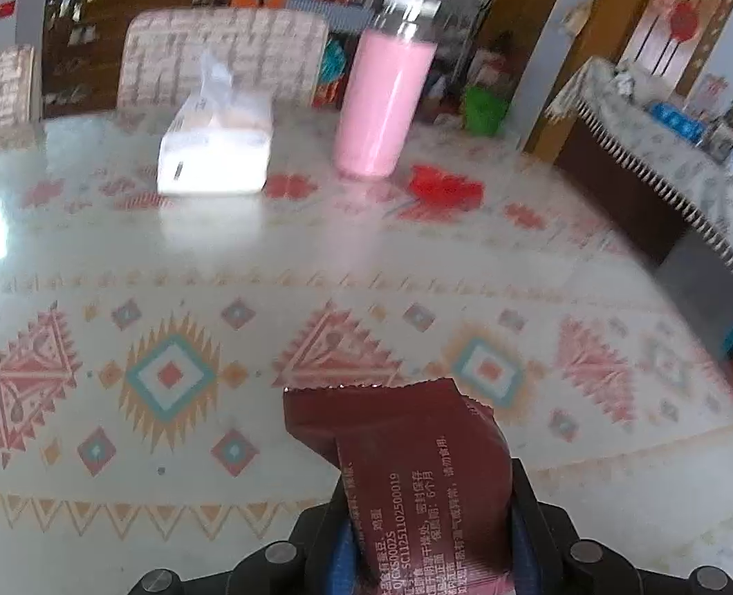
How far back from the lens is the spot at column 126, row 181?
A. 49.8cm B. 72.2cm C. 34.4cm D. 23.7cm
C

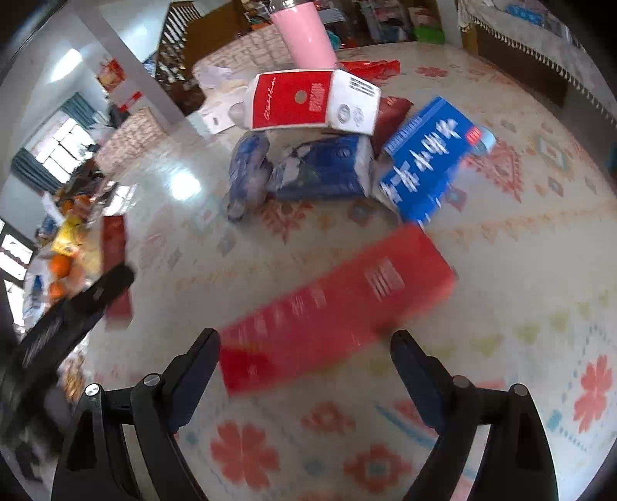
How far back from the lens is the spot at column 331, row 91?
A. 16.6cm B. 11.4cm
B

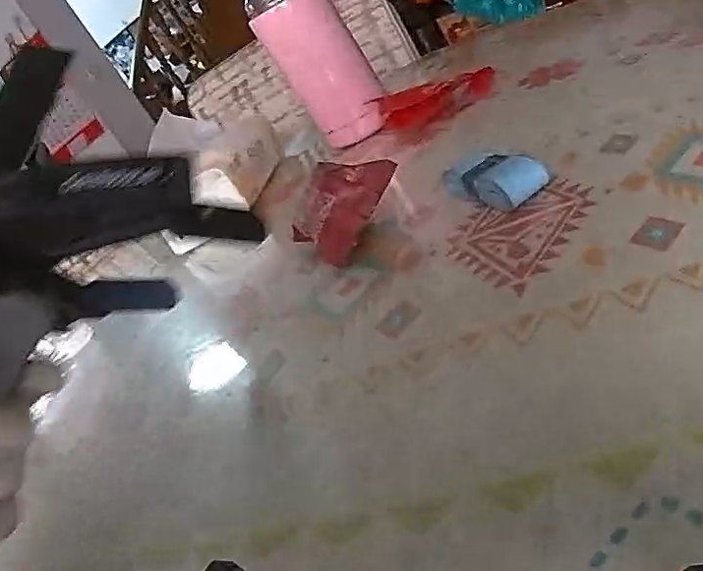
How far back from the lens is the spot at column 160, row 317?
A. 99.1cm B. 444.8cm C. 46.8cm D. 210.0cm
C

